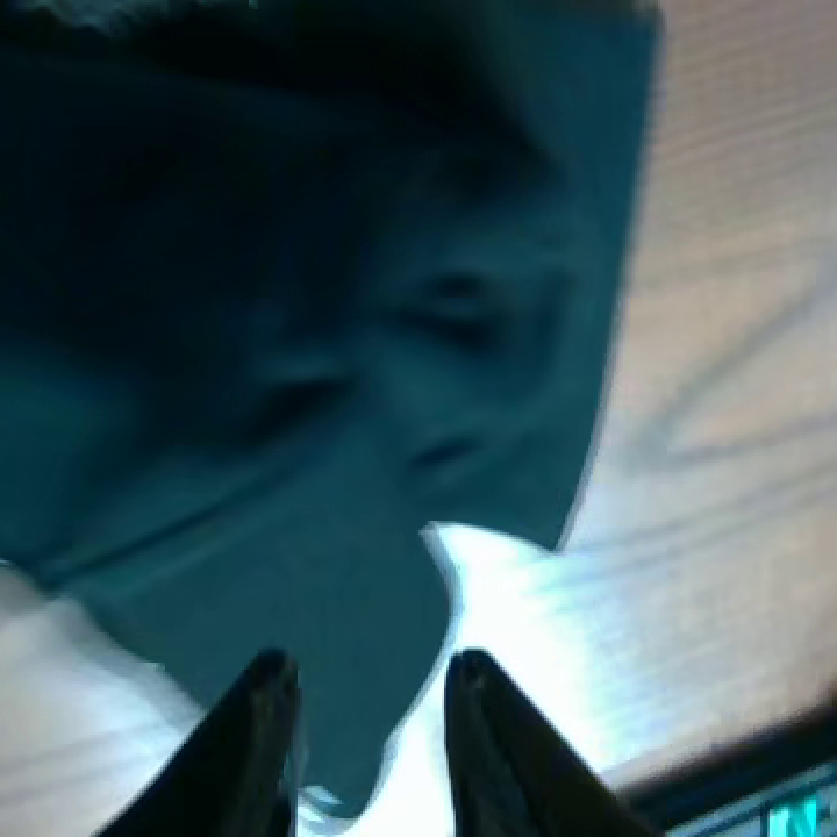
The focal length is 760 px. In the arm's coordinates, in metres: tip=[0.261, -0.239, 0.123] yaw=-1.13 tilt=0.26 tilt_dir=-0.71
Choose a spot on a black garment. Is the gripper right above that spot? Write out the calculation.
Black garment: at (140, 310)
Going straight down, the gripper lands at: (263, 381)
Gap right in the picture ≈ -0.033 m
Gap up in the picture ≈ 0.022 m
Picture right, in the arm's axes = (cos(yaw), sin(yaw)) = (cos(-1.13), sin(-1.13)) = (0.427, -0.904)
Picture up, in the arm's axes = (-sin(yaw), cos(yaw)) = (0.904, 0.427)
Move = gap right × picture right + gap up × picture up = -0.033 × (0.427, -0.904) + 0.022 × (0.904, 0.427) = (0.006, 0.039) m
Goal = tip + move = (0.261, -0.239) + (0.006, 0.039) = (0.267, -0.200) m
Distance to move = √(0.006² + 0.039²) = 0.039 m
Lined up (within 0.02 m)? 0.039 ≥ 0.02, so no
